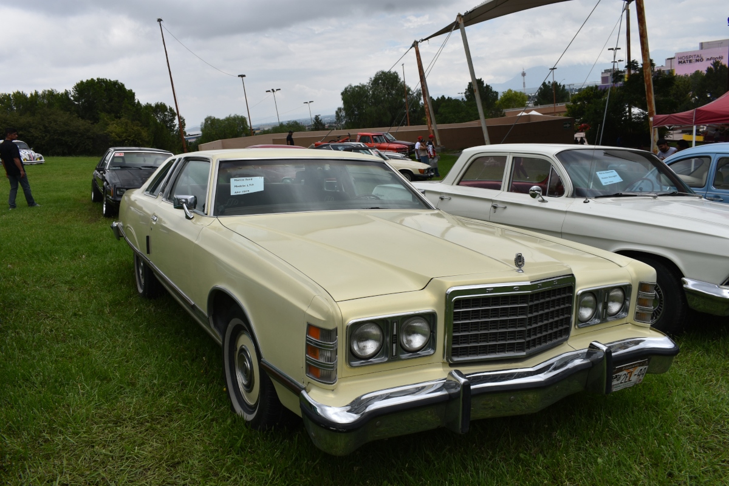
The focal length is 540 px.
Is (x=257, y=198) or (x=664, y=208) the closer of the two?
(x=257, y=198)

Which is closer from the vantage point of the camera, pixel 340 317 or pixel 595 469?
pixel 340 317

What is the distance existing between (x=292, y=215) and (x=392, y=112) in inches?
2737

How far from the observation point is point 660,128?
23.2 metres

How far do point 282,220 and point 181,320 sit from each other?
5.94 ft

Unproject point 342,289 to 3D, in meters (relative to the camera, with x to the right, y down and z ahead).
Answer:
(-0.09, 0.19, 2.25)

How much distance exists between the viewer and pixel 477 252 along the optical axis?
273cm

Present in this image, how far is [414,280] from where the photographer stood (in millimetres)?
2387

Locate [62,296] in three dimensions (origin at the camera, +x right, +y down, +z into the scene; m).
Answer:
(-3.03, 0.53, 5.42)

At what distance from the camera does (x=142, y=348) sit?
4066 mm

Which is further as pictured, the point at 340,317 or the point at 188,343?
the point at 188,343

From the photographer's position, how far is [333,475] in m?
2.53

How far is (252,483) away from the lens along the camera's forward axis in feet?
8.25

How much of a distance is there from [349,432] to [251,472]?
2.74ft

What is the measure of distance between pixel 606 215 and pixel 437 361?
2782 millimetres

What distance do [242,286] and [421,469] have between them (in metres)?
1.23

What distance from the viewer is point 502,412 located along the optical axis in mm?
2311

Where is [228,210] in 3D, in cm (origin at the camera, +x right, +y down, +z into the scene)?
(-89, -21, 354)

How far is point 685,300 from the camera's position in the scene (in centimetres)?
393

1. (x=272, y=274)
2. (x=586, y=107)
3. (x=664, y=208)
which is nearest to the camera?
(x=272, y=274)

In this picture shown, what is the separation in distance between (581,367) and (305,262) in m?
1.37

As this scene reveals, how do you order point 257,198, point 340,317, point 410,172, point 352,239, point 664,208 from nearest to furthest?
point 340,317 < point 352,239 < point 257,198 < point 664,208 < point 410,172

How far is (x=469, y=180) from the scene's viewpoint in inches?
242
